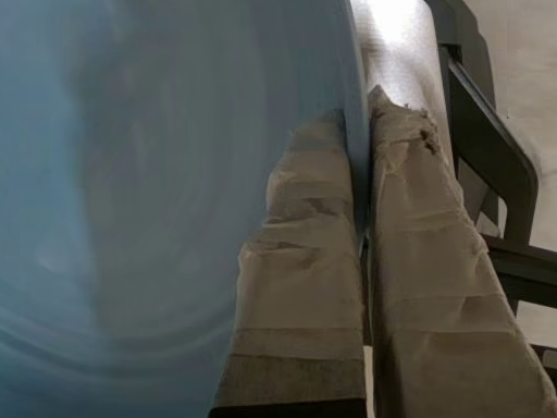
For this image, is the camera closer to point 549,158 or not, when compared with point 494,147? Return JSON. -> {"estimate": false}
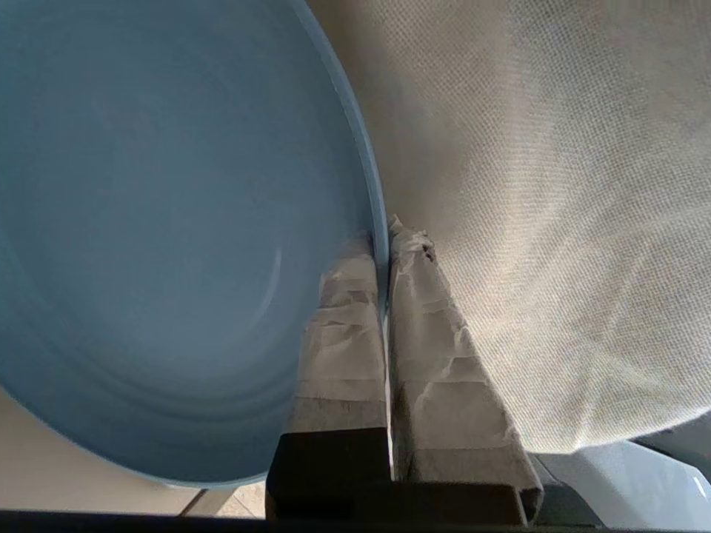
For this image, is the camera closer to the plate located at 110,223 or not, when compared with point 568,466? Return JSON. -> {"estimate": true}
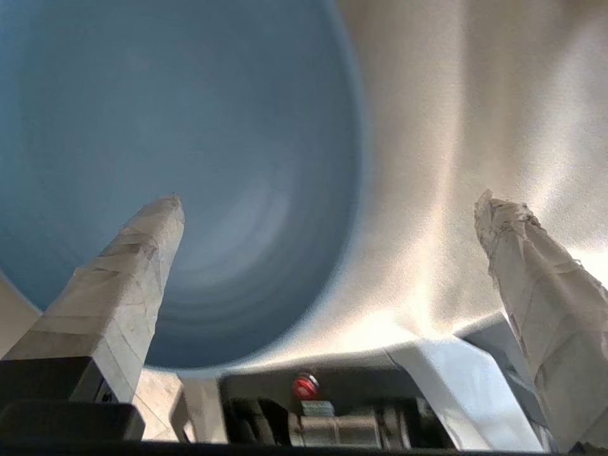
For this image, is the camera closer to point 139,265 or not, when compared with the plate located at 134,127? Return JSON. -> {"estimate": true}
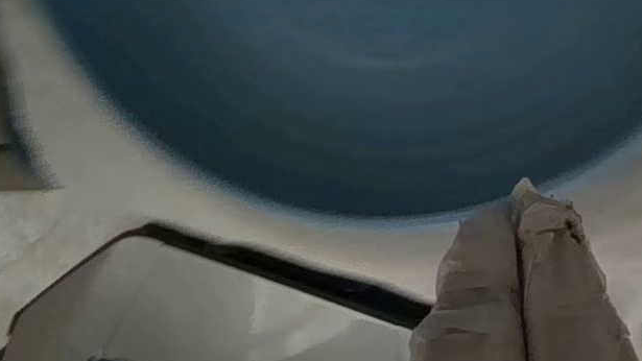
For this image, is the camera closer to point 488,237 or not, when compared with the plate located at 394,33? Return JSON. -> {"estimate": true}
